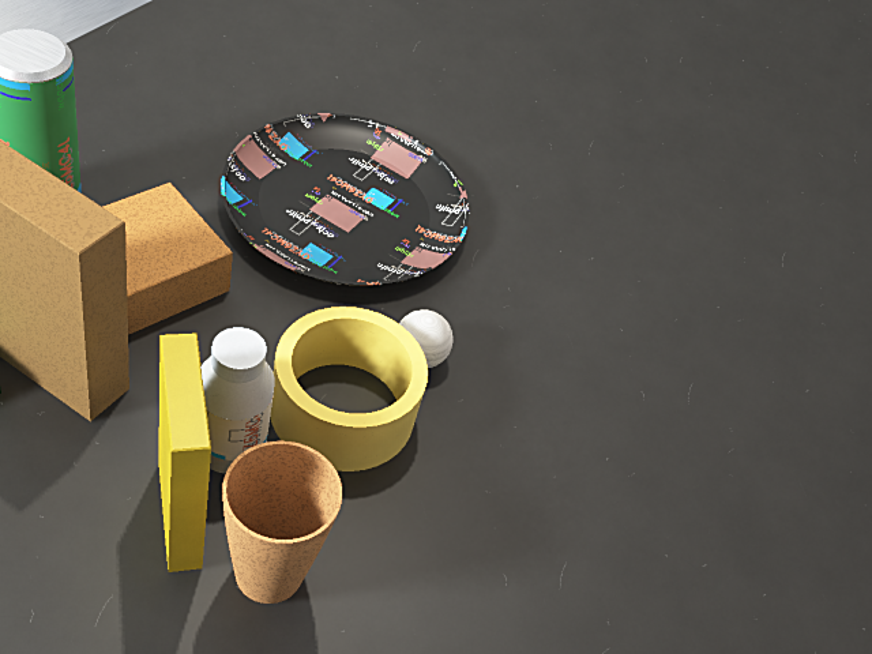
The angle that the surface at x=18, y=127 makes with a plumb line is 0 deg.
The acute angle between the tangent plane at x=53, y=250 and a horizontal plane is 90 deg.
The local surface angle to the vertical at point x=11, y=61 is 89 deg.
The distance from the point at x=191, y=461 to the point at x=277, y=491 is 8 cm.
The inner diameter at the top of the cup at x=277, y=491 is 6 cm.
